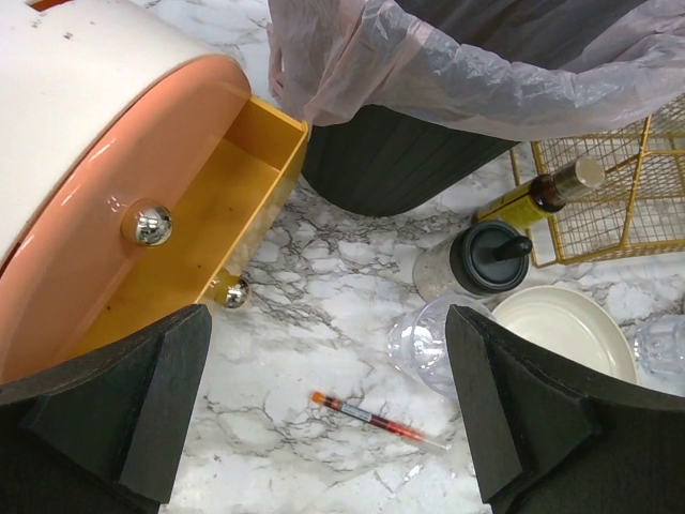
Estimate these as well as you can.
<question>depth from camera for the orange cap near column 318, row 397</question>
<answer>393 millimetres</answer>
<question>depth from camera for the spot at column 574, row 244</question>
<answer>494 millimetres</answer>
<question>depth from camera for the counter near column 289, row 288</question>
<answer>413 millimetres</answer>
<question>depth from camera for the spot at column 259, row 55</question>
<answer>454 millimetres</answer>
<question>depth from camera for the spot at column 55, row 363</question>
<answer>198 millimetres</answer>
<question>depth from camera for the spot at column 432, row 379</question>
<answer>383 millimetres</answer>
